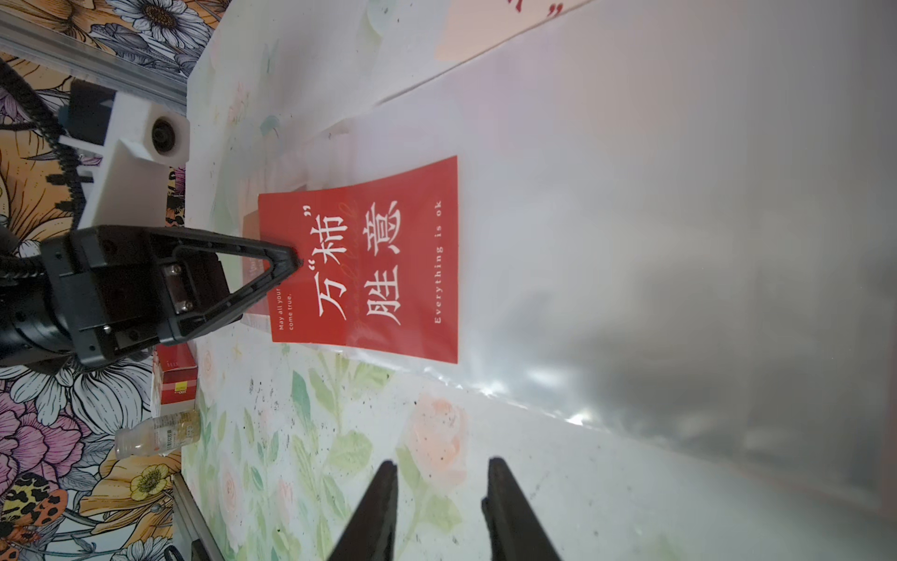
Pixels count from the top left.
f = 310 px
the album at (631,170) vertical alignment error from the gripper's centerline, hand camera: 7.4 centimetres up
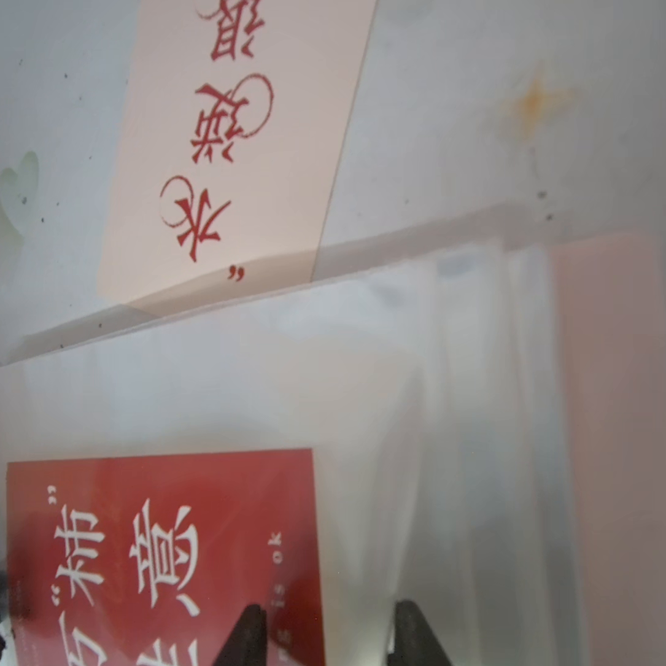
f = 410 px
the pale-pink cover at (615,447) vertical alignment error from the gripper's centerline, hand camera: 3.8 centimetres up
